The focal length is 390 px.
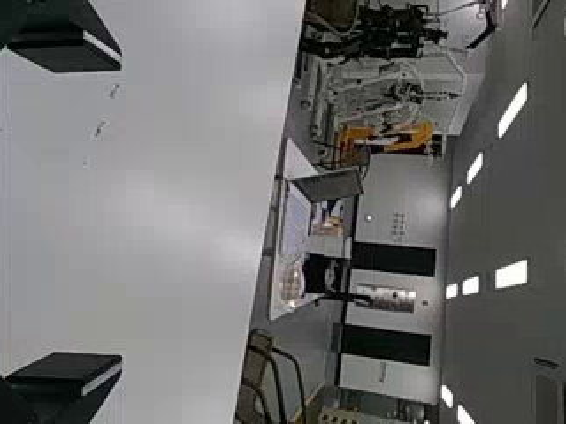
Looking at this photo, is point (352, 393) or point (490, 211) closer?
point (490, 211)

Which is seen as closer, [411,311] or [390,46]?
[390,46]

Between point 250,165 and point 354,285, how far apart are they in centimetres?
1045.7

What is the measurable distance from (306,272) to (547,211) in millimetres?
3628

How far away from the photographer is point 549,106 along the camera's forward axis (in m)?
4.161

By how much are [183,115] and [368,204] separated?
10754mm

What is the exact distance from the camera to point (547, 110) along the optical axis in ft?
13.751

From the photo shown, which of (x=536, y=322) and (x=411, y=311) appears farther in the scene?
(x=411, y=311)

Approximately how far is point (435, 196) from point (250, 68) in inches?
416.81

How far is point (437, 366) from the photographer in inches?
377.56

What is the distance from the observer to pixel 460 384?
7.219 meters

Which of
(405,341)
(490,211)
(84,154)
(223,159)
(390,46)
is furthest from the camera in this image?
(405,341)

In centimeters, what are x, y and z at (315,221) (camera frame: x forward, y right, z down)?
(185.7, 16.1, 4.7)

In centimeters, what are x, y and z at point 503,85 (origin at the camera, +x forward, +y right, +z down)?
(599.9, 359.5, -206.8)

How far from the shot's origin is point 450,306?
29.642 feet

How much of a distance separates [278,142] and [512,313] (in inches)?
204.03

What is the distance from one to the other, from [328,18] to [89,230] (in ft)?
7.576

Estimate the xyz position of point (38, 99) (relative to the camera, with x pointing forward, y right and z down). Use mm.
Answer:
(263, -161, -74)

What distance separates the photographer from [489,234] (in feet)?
20.600

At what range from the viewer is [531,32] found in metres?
4.868

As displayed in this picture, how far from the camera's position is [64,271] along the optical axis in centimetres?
29.1

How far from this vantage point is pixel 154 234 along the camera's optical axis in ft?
1.289

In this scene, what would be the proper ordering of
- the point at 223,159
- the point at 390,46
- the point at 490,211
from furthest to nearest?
1. the point at 490,211
2. the point at 390,46
3. the point at 223,159
